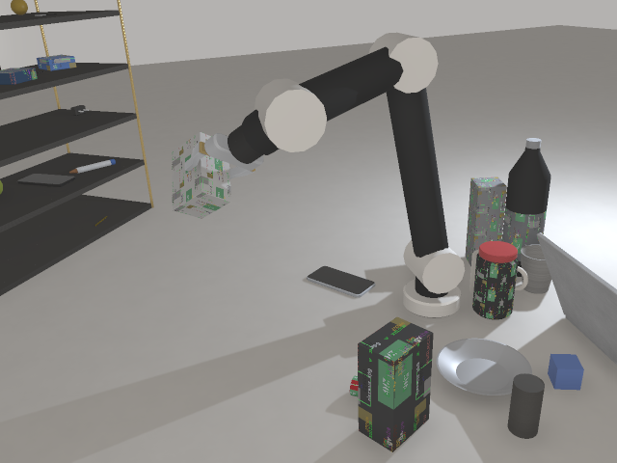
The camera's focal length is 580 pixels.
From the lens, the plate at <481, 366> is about 103.7 centimeters away.
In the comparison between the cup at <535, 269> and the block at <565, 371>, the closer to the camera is the block.
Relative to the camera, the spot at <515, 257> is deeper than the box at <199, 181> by 16.3 centimeters.
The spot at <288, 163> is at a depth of 220.4 centimeters.
